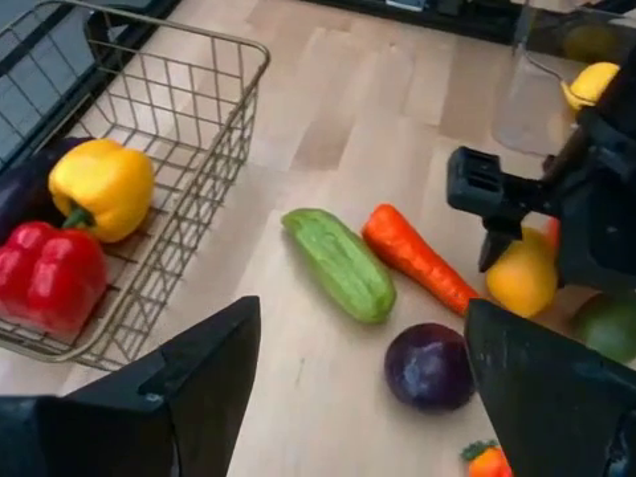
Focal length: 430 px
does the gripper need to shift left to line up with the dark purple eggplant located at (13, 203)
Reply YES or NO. YES
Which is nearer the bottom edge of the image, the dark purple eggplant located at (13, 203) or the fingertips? the fingertips
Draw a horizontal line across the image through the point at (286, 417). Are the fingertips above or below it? above
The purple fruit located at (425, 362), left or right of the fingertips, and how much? right by 7.0cm
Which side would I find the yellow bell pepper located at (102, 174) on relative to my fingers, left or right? left
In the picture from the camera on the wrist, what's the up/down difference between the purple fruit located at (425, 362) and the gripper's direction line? down by 13.0cm
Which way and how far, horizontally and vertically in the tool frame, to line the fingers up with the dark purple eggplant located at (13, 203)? left by 25.2cm, down by 3.1cm
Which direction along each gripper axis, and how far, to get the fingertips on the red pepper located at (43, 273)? left by 20.1cm, down by 6.6cm, forward by 17.6cm
